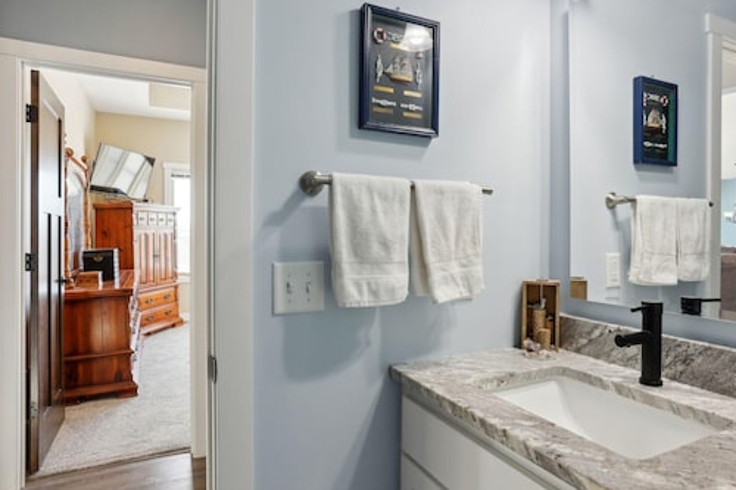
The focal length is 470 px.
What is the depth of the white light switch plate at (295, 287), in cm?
117.2
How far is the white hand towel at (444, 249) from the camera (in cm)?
125.8
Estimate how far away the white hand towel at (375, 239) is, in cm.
114.9
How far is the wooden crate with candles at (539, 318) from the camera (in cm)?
149.3
